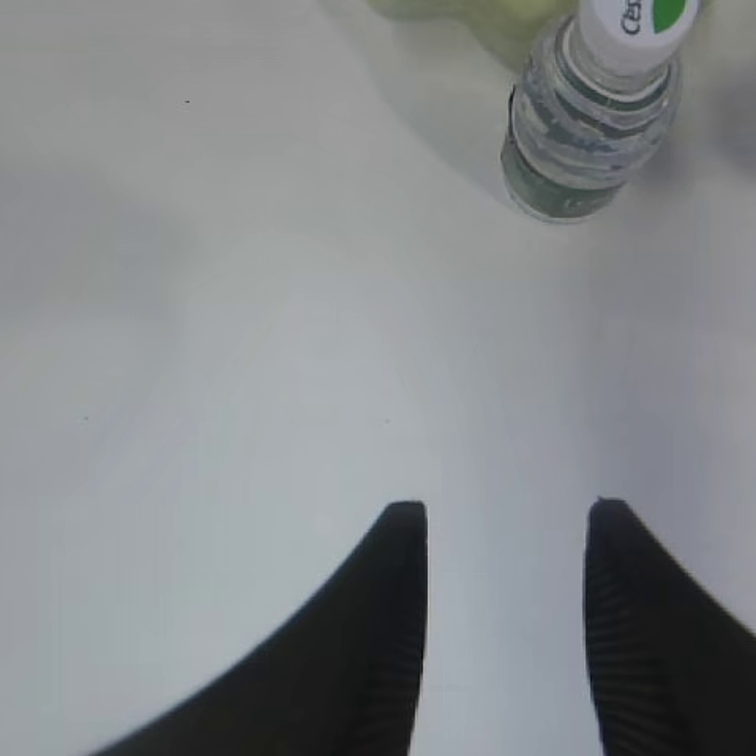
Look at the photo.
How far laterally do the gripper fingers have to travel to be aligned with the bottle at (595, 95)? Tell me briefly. Roughly 30 millimeters to the right for the bottle at (595, 95).
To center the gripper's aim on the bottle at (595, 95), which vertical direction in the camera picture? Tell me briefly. Up, as the camera sees it.
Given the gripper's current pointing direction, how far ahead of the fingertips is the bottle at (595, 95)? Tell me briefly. Roughly 167 millimeters ahead of the tips.
